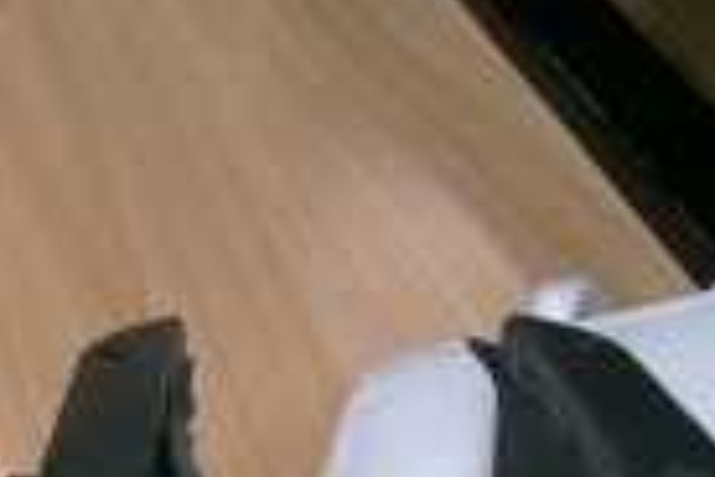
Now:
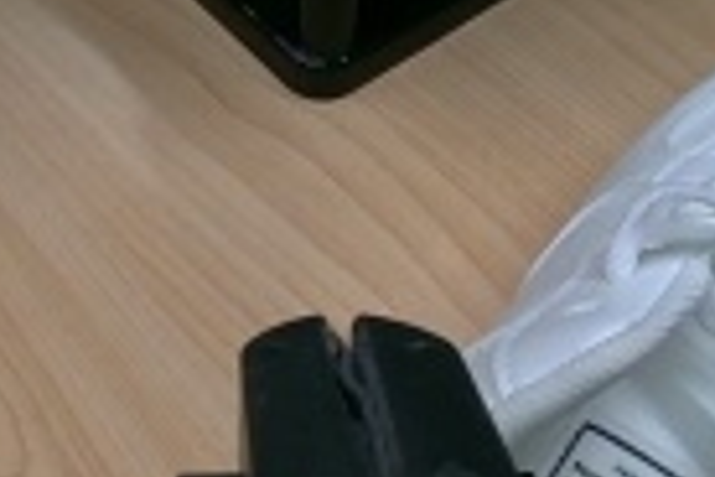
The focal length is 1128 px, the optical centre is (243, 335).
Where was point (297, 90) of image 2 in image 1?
out of view
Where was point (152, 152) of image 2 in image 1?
hidden
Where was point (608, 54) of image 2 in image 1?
out of view
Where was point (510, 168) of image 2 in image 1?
out of view
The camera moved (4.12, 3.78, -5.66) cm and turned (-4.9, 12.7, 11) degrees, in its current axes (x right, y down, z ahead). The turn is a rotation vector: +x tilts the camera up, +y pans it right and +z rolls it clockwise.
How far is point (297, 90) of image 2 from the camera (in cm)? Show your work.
Same point in image 1: out of view, so can't triangulate
Depth by eye: about 32.4 cm
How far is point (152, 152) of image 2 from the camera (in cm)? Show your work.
Same point in image 1: hidden, so can't triangulate
Depth by eye: about 31.4 cm
